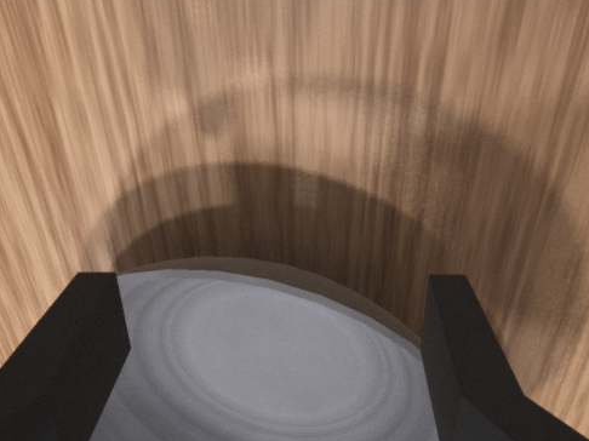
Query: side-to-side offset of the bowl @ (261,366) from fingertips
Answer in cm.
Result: 1.6 cm to the left, approximately.
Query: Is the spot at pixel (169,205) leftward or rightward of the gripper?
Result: Going by the photo, left.
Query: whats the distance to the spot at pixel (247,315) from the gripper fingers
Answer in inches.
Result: The spot at pixel (247,315) is 3.6 in away.
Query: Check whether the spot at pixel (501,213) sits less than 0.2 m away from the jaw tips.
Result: yes
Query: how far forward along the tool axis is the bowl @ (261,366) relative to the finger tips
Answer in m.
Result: Still 0.068 m.
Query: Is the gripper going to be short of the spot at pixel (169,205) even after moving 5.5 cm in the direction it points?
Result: yes
